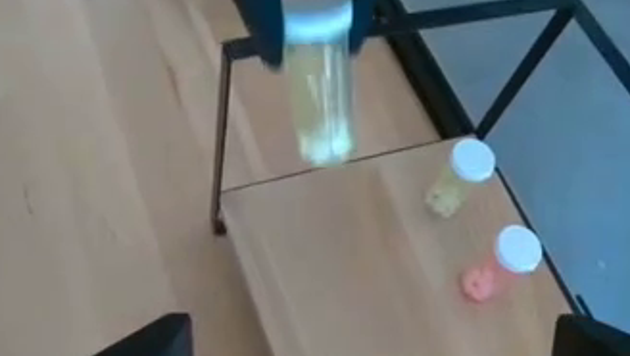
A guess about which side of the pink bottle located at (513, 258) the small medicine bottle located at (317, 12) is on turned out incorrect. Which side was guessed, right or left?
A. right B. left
A
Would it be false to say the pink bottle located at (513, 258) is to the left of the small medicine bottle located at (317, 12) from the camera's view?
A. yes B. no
A
